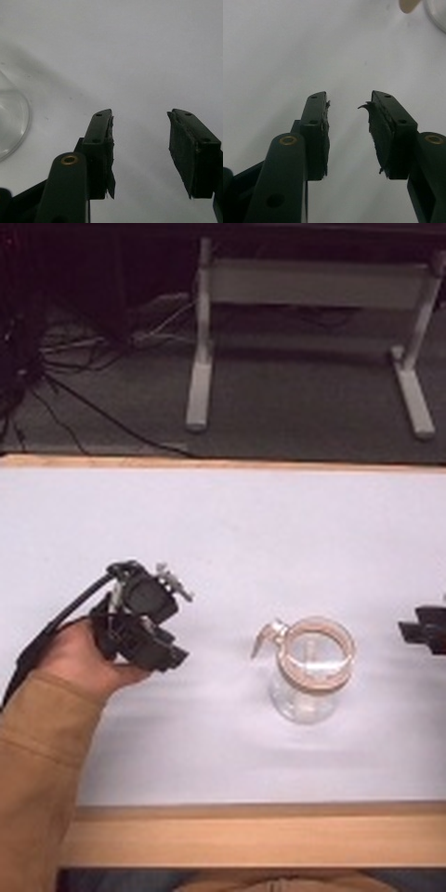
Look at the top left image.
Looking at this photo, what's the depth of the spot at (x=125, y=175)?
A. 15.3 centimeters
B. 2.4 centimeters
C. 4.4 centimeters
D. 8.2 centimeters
A.
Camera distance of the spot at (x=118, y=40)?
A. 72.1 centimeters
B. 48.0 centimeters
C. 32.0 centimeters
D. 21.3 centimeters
D.
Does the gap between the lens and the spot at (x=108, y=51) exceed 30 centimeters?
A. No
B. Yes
A.
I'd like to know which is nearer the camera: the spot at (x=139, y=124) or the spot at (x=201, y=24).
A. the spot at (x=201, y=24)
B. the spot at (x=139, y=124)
B.
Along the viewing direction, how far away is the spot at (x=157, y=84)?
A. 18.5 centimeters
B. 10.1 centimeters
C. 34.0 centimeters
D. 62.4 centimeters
A.
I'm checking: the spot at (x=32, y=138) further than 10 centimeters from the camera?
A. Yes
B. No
A.
